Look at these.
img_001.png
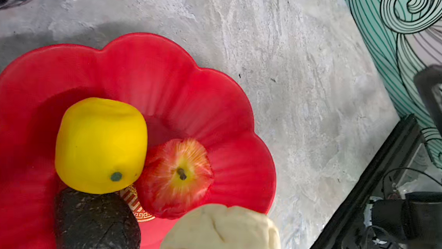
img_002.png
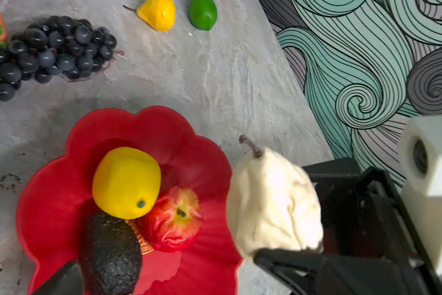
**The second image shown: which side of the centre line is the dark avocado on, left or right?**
Left

